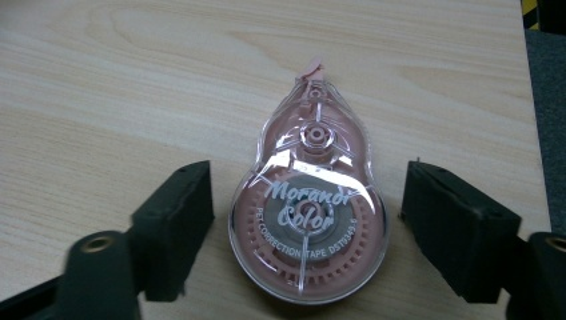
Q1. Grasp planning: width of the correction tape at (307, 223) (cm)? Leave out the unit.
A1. 5.0

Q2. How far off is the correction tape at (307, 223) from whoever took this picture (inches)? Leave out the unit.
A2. 3.6

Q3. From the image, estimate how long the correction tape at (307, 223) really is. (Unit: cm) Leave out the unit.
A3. 7.3

